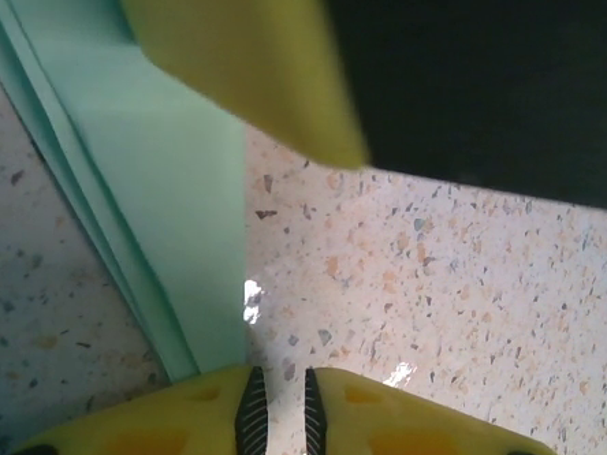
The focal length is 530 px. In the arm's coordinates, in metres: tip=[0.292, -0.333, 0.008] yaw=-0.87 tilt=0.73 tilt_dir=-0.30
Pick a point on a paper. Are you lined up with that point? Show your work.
Paper: pixel (144, 156)
Spot straight below the gripper: (267, 382)
Error right in the image: about -0.022 m
Error up in the image: about 0.041 m
Image right, in the arm's axes = (cos(yaw), sin(yaw)) = (cos(-0.87), sin(-0.87)) = (0.645, -0.764)
Image up, in the arm's axes = (-sin(yaw), cos(yaw)) = (0.764, 0.645)
Move = error right * image right + error up * image up = -0.022 * (0.645, -0.764) + 0.041 * (0.764, 0.645) = (0.017, 0.043) m
Goal = tip + move = (0.292, -0.333) + (0.017, 0.043) = (0.309, -0.290) m
Distance to move = sqrt(0.017^2 + 0.043^2) = 0.046 m
Lined up (within 0.02 m)? 0.046 >= 0.02, so no
